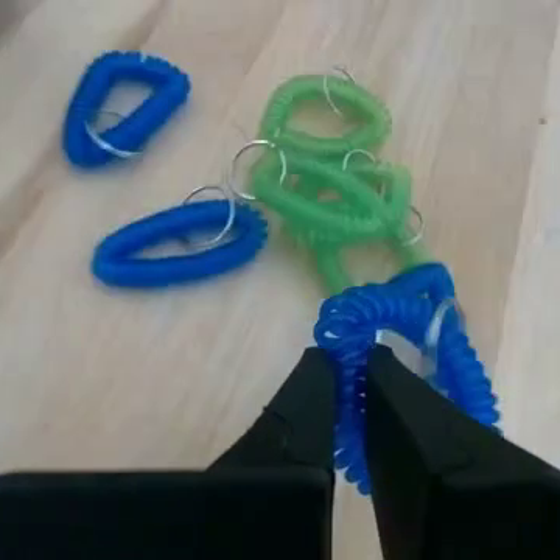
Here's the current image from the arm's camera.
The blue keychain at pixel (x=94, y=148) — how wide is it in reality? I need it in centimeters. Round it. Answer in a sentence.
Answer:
Width-wise, the blue keychain at pixel (x=94, y=148) comes in at 4 centimeters.
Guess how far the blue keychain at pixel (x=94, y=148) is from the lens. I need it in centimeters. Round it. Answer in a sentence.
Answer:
Relative to the camera, the blue keychain at pixel (x=94, y=148) sits at a depth of 19 centimeters.
